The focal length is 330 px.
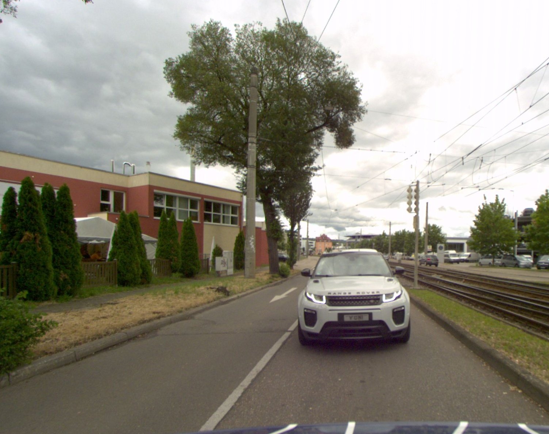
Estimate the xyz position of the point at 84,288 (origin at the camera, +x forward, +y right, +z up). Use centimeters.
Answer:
(1307, -625, -258)

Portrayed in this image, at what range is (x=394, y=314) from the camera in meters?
4.65

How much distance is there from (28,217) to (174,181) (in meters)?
16.6

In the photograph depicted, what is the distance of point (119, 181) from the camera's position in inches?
1080

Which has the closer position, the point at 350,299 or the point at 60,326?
the point at 350,299

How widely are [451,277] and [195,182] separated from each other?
20681mm

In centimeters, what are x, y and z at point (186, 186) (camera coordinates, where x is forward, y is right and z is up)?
(2838, -625, 217)

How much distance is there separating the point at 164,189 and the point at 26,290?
16.7 meters

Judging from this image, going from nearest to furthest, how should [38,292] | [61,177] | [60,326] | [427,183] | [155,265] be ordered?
1. [60,326]
2. [38,292]
3. [155,265]
4. [427,183]
5. [61,177]

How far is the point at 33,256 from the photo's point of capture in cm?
1099

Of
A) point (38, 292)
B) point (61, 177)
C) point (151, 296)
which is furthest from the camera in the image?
point (61, 177)

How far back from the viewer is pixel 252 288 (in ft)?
50.3

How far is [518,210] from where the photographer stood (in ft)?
161

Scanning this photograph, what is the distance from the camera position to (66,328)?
24.8ft

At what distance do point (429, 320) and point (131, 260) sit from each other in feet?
39.3

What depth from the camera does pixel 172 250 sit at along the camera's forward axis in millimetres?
18261

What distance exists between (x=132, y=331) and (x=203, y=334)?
4.42 feet

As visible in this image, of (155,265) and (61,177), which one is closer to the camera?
(155,265)

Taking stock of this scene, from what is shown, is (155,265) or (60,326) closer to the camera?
(60,326)

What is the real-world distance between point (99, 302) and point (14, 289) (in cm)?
209

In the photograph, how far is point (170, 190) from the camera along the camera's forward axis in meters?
27.4

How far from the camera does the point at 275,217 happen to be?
21.4 metres

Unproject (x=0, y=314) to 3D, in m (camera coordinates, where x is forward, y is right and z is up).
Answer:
(5.28, -3.50, -1.35)
